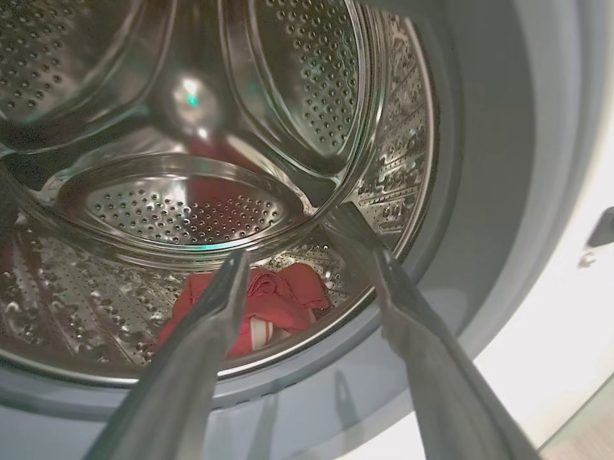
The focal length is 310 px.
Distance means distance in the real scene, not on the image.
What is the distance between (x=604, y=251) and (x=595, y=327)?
72mm

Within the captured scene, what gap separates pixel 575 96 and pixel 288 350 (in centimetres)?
23.6

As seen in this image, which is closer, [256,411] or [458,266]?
[458,266]

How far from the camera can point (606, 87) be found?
0.309ft

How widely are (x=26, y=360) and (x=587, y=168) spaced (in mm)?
327

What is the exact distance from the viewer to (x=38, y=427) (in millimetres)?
189

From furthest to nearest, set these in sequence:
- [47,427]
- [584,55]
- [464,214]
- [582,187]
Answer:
[47,427]
[464,214]
[582,187]
[584,55]

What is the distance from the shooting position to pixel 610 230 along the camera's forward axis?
0.14m

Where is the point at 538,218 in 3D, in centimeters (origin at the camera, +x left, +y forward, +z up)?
(-9.1, 11.9, 0.5)

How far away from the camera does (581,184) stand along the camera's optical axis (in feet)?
0.39

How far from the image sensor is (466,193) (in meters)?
0.14

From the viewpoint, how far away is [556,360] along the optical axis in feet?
0.64

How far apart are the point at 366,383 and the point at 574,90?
194 mm

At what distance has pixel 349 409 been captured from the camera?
208mm

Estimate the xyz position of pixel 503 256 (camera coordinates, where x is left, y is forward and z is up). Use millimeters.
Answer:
(-85, 133, -12)

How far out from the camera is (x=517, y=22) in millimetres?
75

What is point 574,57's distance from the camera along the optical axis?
0.08 metres

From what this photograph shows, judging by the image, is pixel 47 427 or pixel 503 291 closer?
pixel 503 291

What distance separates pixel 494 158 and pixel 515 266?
0.166 ft

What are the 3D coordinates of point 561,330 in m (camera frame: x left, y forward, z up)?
(-0.151, 0.179, -0.060)

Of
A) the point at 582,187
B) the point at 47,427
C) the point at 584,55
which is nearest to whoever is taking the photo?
the point at 584,55

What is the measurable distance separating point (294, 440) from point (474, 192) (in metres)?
0.19

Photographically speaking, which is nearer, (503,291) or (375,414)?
(503,291)
